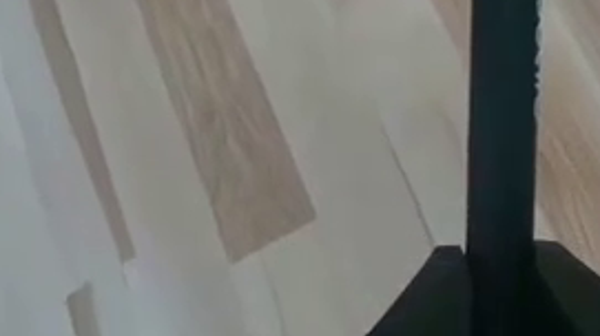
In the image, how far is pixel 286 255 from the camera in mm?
319

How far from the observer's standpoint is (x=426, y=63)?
30.5 centimetres

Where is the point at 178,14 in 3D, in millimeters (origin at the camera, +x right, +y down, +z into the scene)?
(-59, -77, 373)

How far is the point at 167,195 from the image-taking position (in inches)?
13.97

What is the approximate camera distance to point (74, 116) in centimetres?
39.1

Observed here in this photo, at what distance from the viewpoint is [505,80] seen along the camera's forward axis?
0.096 m

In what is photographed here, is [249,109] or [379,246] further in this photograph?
[249,109]

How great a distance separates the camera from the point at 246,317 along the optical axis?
323 millimetres

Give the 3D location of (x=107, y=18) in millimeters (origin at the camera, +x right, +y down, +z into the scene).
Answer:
(-98, -78, 394)

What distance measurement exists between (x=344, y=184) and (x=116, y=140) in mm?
127

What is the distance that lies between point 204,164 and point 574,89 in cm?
17.2

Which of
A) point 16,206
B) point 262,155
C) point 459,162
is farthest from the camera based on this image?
point 16,206

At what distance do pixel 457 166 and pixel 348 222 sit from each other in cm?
5.2

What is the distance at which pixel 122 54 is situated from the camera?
15.13 inches

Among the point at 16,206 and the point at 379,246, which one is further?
the point at 16,206

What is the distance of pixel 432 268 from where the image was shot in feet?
0.310

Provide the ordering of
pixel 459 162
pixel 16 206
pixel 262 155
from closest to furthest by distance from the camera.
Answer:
pixel 459 162 → pixel 262 155 → pixel 16 206

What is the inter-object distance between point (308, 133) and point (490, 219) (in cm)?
23.1

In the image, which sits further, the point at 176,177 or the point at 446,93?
the point at 176,177

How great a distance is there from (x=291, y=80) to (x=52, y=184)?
0.456 ft

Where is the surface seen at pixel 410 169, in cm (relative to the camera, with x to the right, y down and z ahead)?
(4.7, 0.0, 30.0)

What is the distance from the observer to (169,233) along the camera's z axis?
13.78 inches

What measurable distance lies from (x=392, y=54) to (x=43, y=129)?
19.4cm
